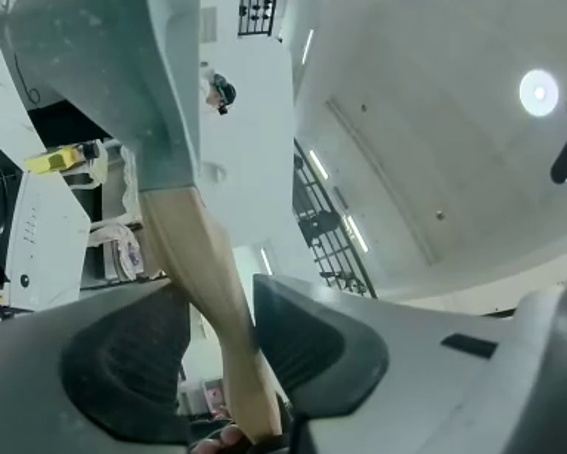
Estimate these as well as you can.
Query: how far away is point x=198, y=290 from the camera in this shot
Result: 0.11 m
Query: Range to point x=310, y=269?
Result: 4.06 m
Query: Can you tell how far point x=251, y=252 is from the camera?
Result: 4.91 m
